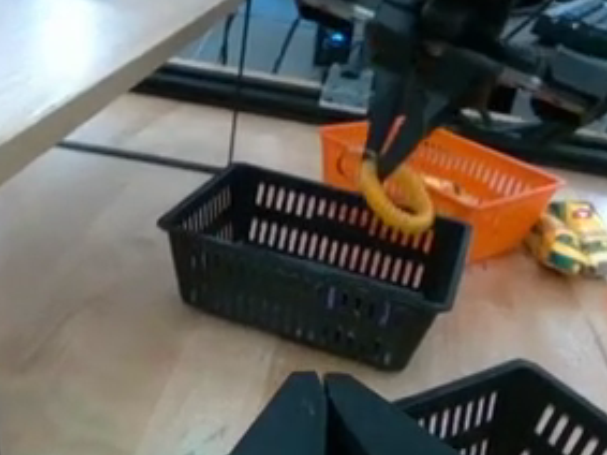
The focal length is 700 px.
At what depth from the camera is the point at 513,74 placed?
375 millimetres

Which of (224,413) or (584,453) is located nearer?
(584,453)

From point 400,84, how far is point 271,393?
7.06 inches

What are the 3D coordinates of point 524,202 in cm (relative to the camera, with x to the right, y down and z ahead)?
(15.1, -1.6, 49.4)

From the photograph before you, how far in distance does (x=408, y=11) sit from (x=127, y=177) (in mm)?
274

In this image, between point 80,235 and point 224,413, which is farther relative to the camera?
point 80,235

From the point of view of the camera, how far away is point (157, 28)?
345mm

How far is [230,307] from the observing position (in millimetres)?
384

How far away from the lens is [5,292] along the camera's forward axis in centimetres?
37.9

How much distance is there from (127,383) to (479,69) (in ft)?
0.79

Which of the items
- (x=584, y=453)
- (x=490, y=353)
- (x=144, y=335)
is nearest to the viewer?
(x=584, y=453)

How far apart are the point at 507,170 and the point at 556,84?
184 mm

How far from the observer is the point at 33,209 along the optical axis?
18.75 inches

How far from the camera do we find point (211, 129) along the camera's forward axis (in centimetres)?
68.3

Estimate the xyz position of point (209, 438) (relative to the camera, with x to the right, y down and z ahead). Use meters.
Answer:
(-0.043, 0.096, 0.307)

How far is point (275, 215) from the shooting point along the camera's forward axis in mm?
461

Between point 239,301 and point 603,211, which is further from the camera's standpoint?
point 603,211

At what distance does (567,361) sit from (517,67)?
0.17 meters

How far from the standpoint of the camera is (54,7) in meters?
0.36

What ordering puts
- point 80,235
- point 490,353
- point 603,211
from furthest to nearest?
point 603,211, point 80,235, point 490,353

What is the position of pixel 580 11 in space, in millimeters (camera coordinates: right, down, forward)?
(397, -310, 1057)

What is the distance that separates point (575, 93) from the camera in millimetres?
364

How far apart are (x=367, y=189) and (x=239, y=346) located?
0.11 metres
